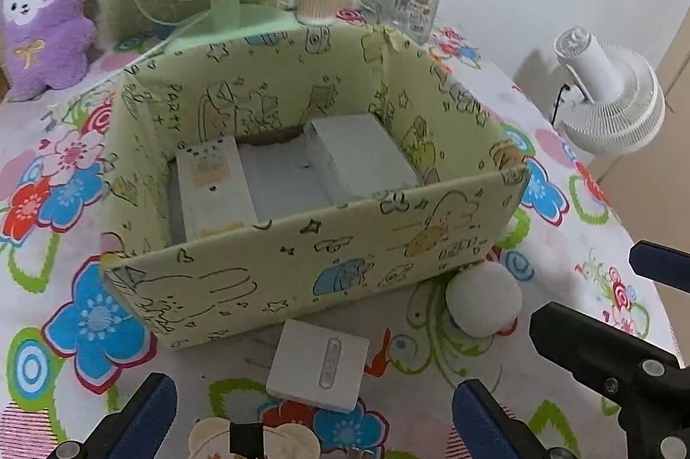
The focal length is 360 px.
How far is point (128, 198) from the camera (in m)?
0.13
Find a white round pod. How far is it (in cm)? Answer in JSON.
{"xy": [482, 300], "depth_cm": 20.1}
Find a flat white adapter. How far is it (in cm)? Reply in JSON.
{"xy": [317, 366], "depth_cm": 17.2}
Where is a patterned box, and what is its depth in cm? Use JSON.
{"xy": [309, 245], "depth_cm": 13.0}
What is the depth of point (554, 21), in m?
0.49
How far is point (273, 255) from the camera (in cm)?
12.8
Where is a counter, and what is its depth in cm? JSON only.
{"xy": [569, 233], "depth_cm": 25.8}
